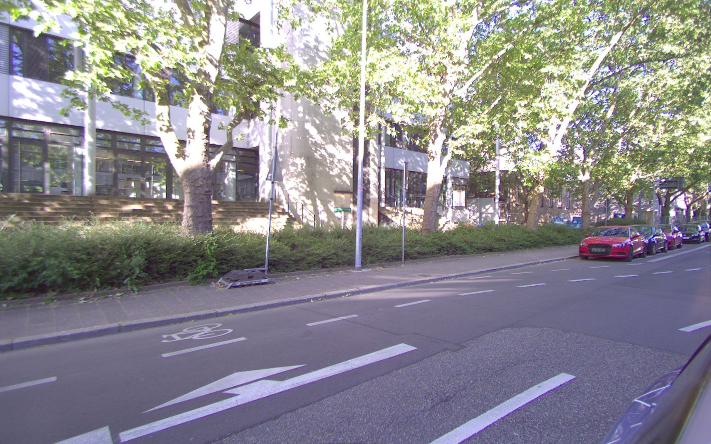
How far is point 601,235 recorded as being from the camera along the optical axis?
50.9 feet

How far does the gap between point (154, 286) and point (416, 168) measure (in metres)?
27.1

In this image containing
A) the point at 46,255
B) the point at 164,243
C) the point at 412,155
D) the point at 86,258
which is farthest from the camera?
the point at 412,155

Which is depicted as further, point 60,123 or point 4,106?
point 60,123

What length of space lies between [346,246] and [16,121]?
1990 cm

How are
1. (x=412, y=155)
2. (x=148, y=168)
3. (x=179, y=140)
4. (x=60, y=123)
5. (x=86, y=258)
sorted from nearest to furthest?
(x=86, y=258) < (x=179, y=140) < (x=60, y=123) < (x=148, y=168) < (x=412, y=155)

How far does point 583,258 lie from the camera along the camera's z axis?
15.6m

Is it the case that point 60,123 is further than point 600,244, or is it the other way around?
point 60,123

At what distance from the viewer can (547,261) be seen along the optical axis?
47.3 feet

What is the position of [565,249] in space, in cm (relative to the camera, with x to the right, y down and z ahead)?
(1057, 153, 1811)

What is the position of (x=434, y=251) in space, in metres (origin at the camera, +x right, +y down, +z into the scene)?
(2.99, 1.15, 13.20)

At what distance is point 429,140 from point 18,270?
12059 millimetres

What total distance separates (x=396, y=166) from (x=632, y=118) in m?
17.7

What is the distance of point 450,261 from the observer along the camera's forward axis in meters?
12.6

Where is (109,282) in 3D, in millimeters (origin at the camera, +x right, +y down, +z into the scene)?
(-4671, 1213, 7112)

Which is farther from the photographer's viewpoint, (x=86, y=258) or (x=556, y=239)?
(x=556, y=239)

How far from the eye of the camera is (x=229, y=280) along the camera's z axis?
7.94m

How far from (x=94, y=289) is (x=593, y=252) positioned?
1699 cm

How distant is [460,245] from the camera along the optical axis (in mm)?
14323

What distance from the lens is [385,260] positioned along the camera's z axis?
11.6 m

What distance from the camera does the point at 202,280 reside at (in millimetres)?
7869

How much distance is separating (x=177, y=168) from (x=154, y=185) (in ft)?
51.4

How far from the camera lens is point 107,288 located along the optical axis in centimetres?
689
